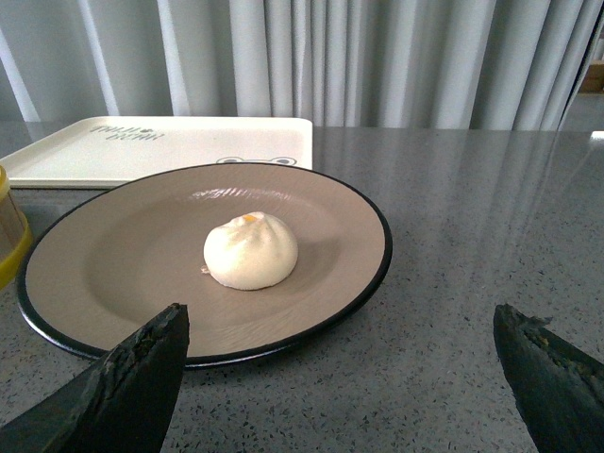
how much further forward from the jaw tips to the white bun
A. 5.6 centimeters
B. 1.4 centimeters
C. 11.4 centimeters
D. 2.8 centimeters
C. 11.4 centimeters
Left or right of the gripper: the white bun?
A. right
B. left
B. left
